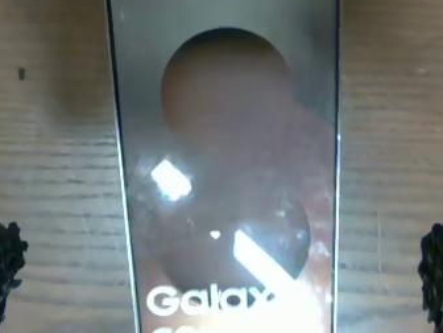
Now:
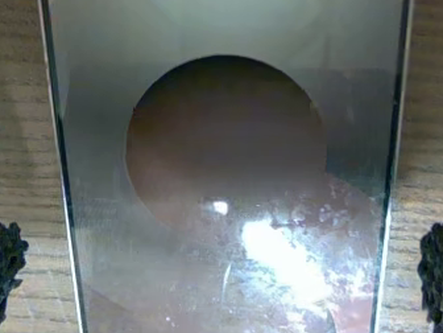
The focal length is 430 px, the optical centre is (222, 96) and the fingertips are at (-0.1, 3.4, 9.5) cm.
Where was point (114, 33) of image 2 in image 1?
[152, 17]
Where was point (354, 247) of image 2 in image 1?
[316, 158]
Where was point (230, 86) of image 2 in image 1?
[228, 48]
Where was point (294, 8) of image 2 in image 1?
out of view
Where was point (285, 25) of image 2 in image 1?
[263, 6]
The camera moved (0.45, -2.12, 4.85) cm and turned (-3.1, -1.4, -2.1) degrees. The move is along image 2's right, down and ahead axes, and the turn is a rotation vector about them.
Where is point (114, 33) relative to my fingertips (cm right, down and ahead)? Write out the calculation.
In image 1: (152, 17)
Lens distortion: small
Corrected for the turn = (152, 17) rotated by (3.1, 1.4, 2.1) degrees = (165, -9)
Shift in x = 165 - 114 = 51 px
Pixels from centre = 165 - 222 = -57 px
Depth = (focal length * move right - pixels from centre * move ahead) / shift = (430 * 0.45 - (-57) * 4.85) / 51 = (193.5 - (-276.45)) / 51 = 469.95 / 51 = 9.2 cm
Right of the camera = (x - centre x) * depth / focal length = (114 - 222) * 9.2 / 430 = -2.3 cm
Down from the camera = (y - centre y) * depth / focal length = (33 - 96) * 9.2 / 430 = -1.3 cm
Offset = (right, down, depth) - fingertips = (-2.3, -1.3, 9.2) - (-0.1, 3.4, 9.5) = (-2.2, -4.7, -0.3) cm
Between the fingers? no
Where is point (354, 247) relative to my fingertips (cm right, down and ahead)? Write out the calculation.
In image 1: (316, 158)
Lens distortion: small
Corrected for the turn = (316, 158) rotated by (3.1, 1.4, 2.1) degrees = (325, 138)
Shift in y = 138 - 247 = -109 px
Pixels from centre = 138 - 96 = 42 px
Depth = (focal length * move down - pixels from centre * move ahead) / shift = (430 * (-2.12) - 42 * 4.85) / (-109) = (-911.6 - 203.7) / (-109) = -1115.3 / (-109) = 10.2 cm
Right of the camera = (x - centre x) * depth / focal length = (354 - 222) * 10.2 / 430 = 3.1 cm
Down from the camera = (y - centre y) * depth / focal length = (247 - 96) * 10.2 / 430 = 3.6 cm
Offset = (right, down, depth) - fingertips = (3.1, 3.6, 10.2) - (-0.1, 3.4, 9.5) = (3.2, 0.2, 0.7) cm
Between the fingers? maybe
